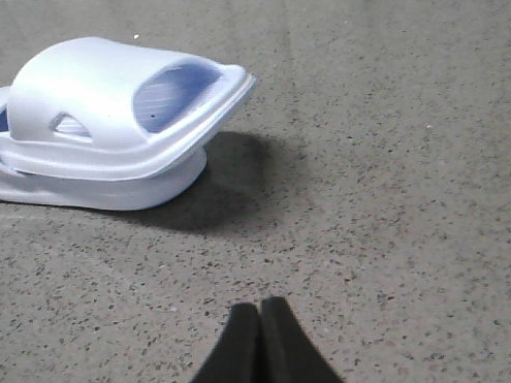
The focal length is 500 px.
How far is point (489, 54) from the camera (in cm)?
39.1
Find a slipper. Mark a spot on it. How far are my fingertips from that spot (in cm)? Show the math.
Where the fingertips would meet: pixel (264, 338), depth ≈ 11.7 cm
Slipper: pixel (102, 123), depth ≈ 25.2 cm
Ahead = object depth - fingertip depth = 25.2 - 11.7 = 13.5 cm
Right of the fingertips ≈ -7.9 cm
Down from the fingertips ≈ -7.0 cm
Distance = sqrt(ahead^2 + right^2 + down^2) = sqrt(13.5^2 + (-7.9)^2 + (-7.0)^2) = 17.1 cm
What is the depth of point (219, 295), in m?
0.26
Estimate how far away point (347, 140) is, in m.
0.34
